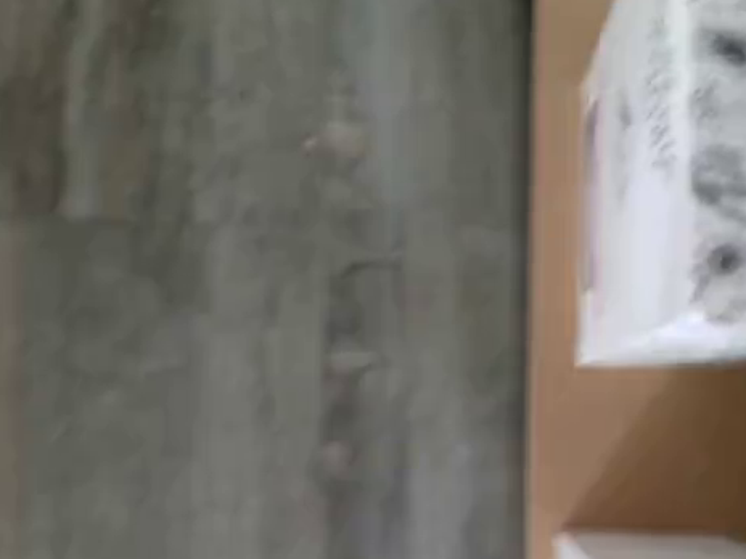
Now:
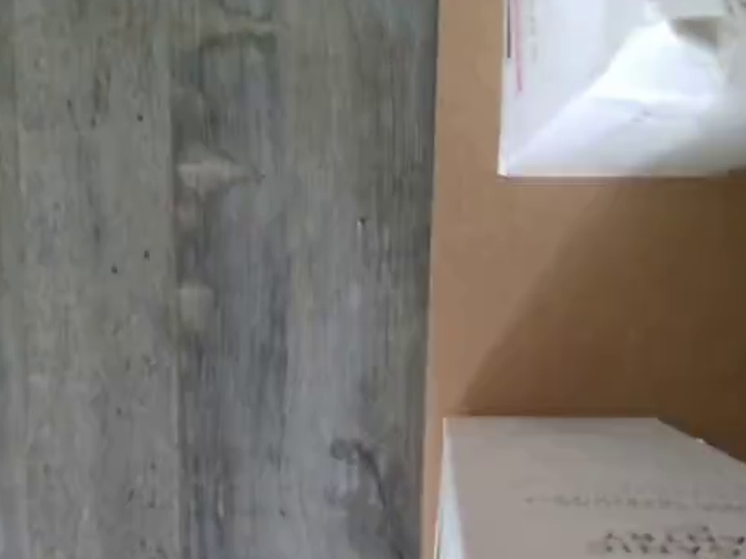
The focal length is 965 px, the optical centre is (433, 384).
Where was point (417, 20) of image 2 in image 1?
[506, 247]
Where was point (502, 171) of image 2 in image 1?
[577, 365]
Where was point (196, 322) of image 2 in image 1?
[339, 472]
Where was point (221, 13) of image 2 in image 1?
[362, 247]
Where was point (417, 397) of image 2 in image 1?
[510, 531]
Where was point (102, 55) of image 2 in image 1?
[274, 277]
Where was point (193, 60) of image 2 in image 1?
[341, 279]
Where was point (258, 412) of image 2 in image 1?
[384, 544]
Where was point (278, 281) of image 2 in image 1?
[402, 441]
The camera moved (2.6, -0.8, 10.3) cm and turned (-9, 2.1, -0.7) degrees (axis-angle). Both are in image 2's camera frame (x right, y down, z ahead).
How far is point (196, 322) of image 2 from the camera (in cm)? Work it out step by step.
Same point in image 1: (339, 472)
Lens distortion: small
Corrected for the turn = (339, 472) rotated by (9, -2.1, 0.7) degrees = (303, 319)
Parallax in x = 303 - 196 = 107 px
Pixels from centre = 303 - 433 = -130 px
Depth = (focal length * move right - pixels from centre * move ahead) / parallax = (965 * 2.6 - (-130) * 10.3) / 107 = (2509 - (-1339)) / 107 = 3848 / 107 = 36.0 cm
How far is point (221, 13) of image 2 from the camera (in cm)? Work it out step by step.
Same point in image 1: (362, 247)
Lens distortion: small
Corrected for the turn = (362, 247) rotated by (9, -2.1, 0.7) degrees = (326, 86)
Parallax in x = 326 - 221 = 105 px
Pixels from centre = 326 - 433 = -107 px
Depth = (focal length * move right - pixels from centre * move ahead) / parallax = (965 * 2.6 - (-107) * 10.3) / 105 = (2509 - (-1102.1)) / 105 = 3611.1 / 105 = 34.4 cm
